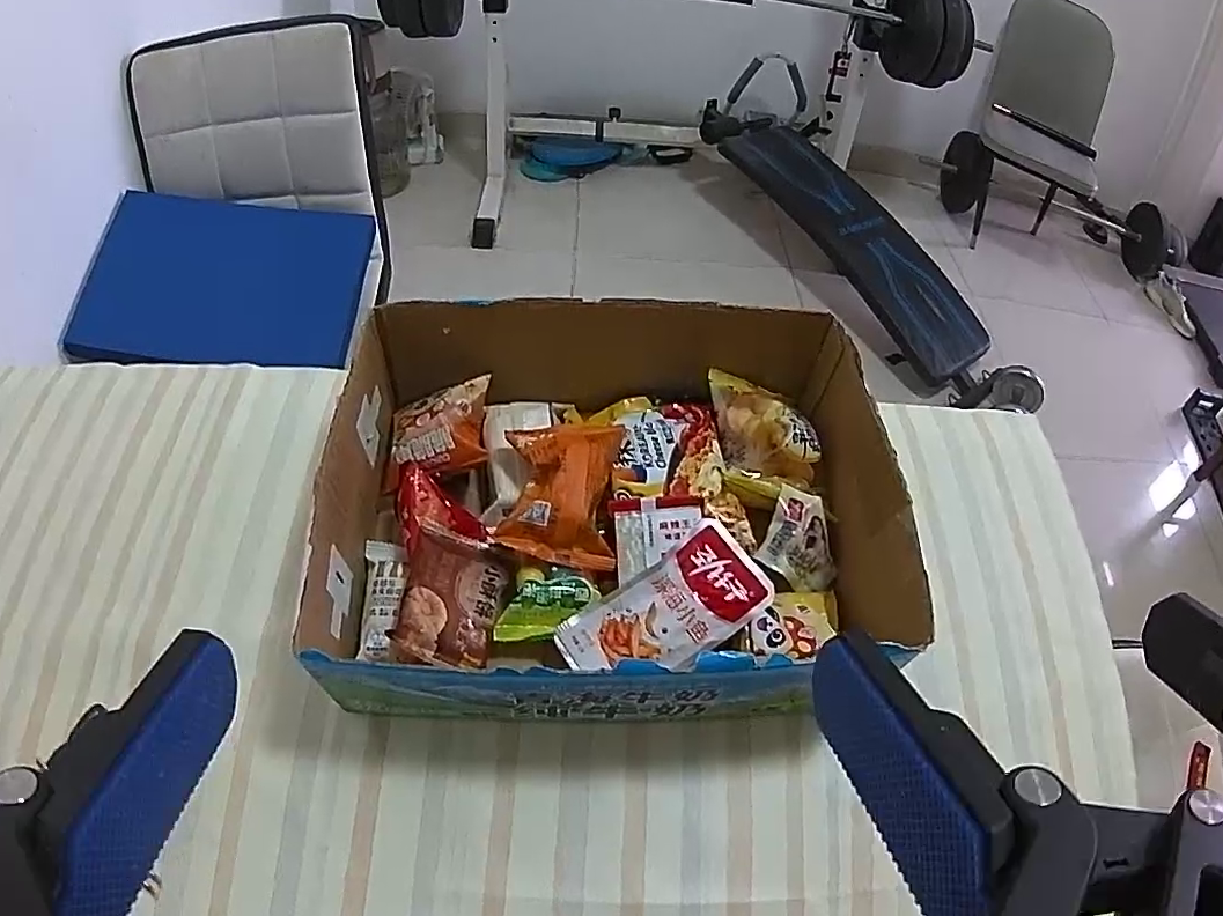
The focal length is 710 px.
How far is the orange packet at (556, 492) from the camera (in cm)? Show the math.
Physical span ≈ 9.8 cm
Edges: (551, 563), (561, 424)
Span in pixels = √((561 − 551)² + (563 − 424)²) = 139 px
Distance from the camera = focal length × physical span ÷ span in pixels = 710 × 9.8 ÷ 139 = 50.1 cm
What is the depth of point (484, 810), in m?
0.402
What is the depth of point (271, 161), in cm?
114.9
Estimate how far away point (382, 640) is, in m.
0.440
